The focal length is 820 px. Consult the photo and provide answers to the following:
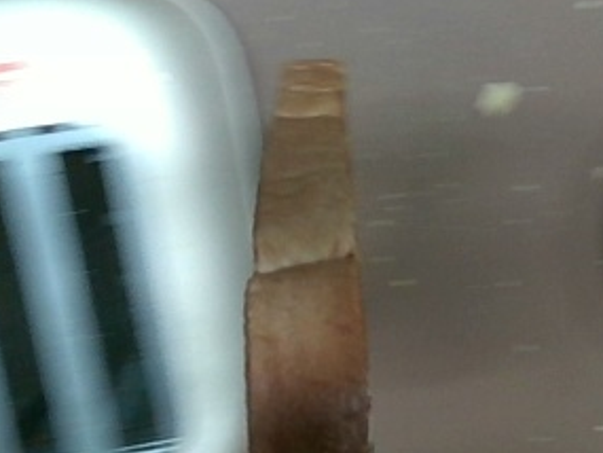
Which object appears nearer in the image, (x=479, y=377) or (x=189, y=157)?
(x=189, y=157)

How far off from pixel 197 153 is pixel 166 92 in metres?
0.03

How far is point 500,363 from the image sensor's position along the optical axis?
1.675 ft

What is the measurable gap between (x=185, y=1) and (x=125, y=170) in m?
0.15

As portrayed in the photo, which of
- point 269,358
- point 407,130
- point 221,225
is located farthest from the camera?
point 407,130

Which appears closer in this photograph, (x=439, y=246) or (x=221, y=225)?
(x=221, y=225)

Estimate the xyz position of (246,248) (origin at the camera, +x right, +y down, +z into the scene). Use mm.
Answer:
(-26, 10, 405)

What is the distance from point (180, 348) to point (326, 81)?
0.18 metres

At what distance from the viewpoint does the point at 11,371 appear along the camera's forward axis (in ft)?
1.13

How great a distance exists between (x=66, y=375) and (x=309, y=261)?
239 mm

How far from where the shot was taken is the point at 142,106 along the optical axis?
313 millimetres

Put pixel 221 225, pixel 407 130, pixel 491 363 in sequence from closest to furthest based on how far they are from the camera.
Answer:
pixel 221 225
pixel 407 130
pixel 491 363

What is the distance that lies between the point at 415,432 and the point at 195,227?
0.852 feet

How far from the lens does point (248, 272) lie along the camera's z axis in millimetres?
397

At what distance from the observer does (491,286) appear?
498mm

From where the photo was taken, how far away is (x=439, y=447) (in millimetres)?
526

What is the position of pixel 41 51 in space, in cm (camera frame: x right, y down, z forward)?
(-9.5, -6.5, 30.6)

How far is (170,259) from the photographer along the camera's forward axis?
0.33 meters

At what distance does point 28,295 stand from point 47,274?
12 mm

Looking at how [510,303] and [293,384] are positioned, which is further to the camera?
[510,303]

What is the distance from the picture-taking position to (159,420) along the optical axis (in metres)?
0.35

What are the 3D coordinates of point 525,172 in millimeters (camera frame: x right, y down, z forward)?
(134, -32, 478)

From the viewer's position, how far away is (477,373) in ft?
1.68
